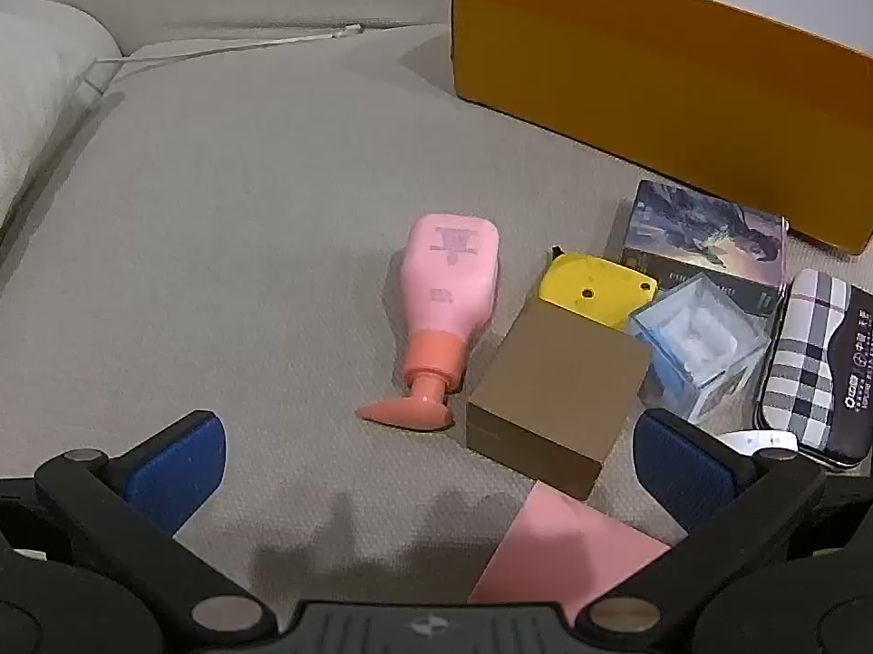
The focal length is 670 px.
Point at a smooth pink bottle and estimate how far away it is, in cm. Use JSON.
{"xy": [448, 270], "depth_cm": 29.8}
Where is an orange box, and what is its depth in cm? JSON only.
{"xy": [754, 66], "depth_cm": 31.0}
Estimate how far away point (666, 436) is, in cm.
11.7
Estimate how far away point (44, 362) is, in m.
0.325
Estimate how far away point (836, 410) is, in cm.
25.3
